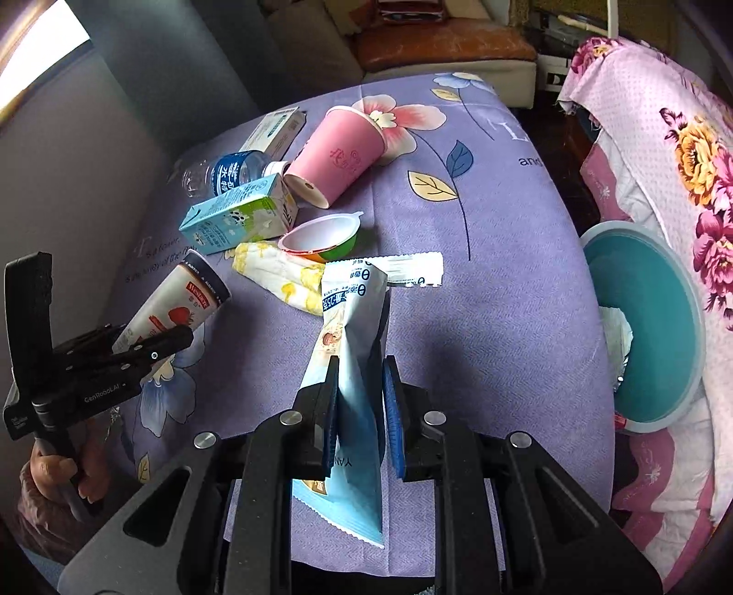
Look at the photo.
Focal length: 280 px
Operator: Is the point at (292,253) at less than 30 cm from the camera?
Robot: yes
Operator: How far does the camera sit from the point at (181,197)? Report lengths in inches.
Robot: about 14.9 in
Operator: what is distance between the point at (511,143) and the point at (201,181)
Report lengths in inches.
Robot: about 13.6 in
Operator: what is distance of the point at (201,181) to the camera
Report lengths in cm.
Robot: about 26.7 cm
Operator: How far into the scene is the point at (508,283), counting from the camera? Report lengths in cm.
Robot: about 18.2 cm
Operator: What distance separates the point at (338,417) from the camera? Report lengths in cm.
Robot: about 9.6 cm
